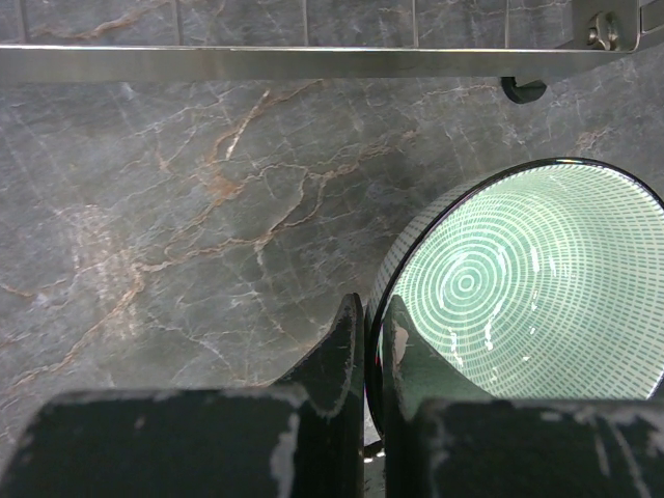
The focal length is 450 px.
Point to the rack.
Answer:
(246, 62)

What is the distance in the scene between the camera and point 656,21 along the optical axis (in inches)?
5.45

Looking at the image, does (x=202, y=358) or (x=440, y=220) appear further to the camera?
(x=202, y=358)

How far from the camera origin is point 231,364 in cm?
19.9

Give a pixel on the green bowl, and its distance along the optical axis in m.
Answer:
(546,279), 0.170 m

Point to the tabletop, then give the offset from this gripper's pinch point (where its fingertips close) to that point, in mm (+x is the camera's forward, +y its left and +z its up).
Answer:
[142,209], offset (36, 88, 35)

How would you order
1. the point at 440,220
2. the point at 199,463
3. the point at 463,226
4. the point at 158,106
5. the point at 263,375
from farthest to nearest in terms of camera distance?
the point at 263,375 > the point at 158,106 > the point at 463,226 > the point at 440,220 > the point at 199,463

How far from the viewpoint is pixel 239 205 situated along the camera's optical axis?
193 mm

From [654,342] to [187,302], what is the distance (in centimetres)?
17.9

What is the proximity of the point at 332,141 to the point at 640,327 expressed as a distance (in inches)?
5.60

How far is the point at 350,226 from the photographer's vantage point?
0.673 ft

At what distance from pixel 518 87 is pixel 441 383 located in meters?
0.186

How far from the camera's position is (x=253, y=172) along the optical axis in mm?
193

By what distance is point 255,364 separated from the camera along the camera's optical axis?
7.94 inches

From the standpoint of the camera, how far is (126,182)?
7.19 inches

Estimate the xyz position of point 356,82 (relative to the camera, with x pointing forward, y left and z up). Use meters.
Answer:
(0.199, -0.011, 0.074)

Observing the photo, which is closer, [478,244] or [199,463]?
[199,463]

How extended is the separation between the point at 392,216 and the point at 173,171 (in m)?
0.095

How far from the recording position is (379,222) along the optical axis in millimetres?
208

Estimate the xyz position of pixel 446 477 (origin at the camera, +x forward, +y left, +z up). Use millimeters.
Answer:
(29, -8, -15)
